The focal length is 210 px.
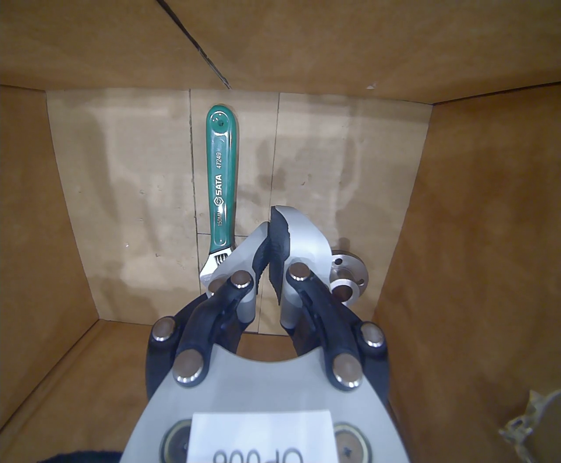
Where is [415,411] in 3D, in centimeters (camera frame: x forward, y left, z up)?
(13.3, -10.1, -12.9)

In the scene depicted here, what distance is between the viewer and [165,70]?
0.348ft

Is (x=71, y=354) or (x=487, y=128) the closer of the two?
(x=487, y=128)

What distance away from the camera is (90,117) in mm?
150

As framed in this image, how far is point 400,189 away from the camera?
0.529ft

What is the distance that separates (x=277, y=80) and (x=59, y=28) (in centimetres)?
9.3

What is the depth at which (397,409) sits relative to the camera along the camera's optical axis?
15.1 centimetres

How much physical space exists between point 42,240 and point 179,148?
0.433 ft

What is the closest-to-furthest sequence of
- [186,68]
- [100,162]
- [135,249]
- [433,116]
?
[186,68], [433,116], [100,162], [135,249]

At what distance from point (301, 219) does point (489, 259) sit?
0.314 feet

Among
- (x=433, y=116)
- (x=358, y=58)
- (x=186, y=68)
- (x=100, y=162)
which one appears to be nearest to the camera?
(x=358, y=58)

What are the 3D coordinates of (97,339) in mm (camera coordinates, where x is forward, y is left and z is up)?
(199, 169, -112)

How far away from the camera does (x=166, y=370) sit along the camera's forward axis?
6.2cm

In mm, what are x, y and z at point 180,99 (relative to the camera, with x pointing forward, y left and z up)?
(145, 63, 88)

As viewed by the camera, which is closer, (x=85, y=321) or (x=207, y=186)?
(x=207, y=186)

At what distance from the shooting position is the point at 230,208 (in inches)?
6.57

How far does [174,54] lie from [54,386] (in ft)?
0.815

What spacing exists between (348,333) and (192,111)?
0.534 ft

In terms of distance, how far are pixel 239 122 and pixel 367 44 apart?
10.1 centimetres

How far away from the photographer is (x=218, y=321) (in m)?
0.074

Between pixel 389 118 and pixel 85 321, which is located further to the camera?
pixel 85 321

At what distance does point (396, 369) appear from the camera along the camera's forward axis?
0.524ft

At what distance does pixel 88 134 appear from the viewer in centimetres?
15.5
